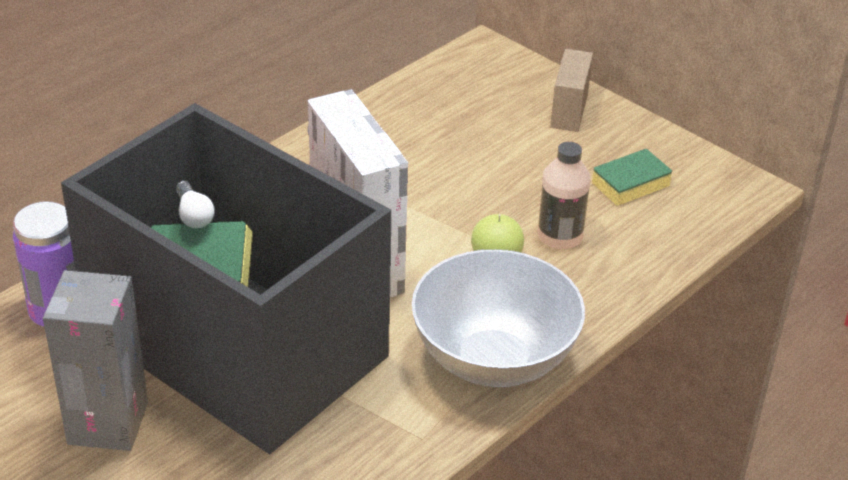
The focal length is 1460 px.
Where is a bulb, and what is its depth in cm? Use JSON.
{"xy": [194, 206], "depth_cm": 162.7}
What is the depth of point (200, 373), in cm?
159.5
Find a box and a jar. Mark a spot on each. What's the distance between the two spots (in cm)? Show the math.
Box: pixel (571, 90), depth ≈ 201.5 cm
Jar: pixel (42, 253), depth ≈ 164.6 cm
Difference across the image ≈ 67.0 cm
Depth difference = 201.5 − 164.6 = 36.9 cm
Straight-line distance = √(difference across the image² + depth difference²) = √(67.0² + 36.9²) = 76.5 cm
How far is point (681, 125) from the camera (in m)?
2.071
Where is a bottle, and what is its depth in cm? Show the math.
Position in the image: (564, 198)
Edges: (541, 192), (587, 197)
Apparent size = √((587 − 541)² + (197 − 192)²) = 46 px
True size ≈ 5.8 cm
Distance = focal length × true size / apparent size = 1460 × 5.8 / 46 = 184.1 cm
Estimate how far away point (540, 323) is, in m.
1.729
